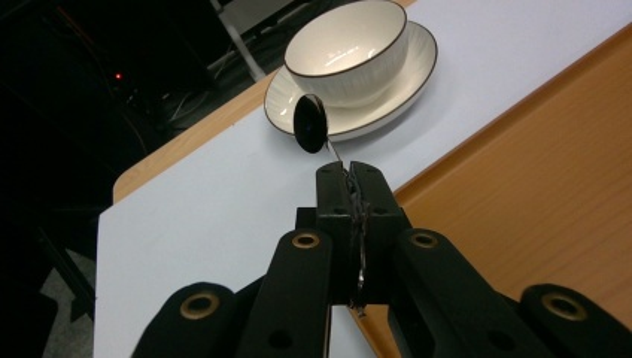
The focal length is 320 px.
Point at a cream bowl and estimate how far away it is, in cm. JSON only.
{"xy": [345, 51], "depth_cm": 33.5}
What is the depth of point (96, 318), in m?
0.293
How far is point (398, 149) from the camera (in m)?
0.280
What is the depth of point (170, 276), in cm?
29.1
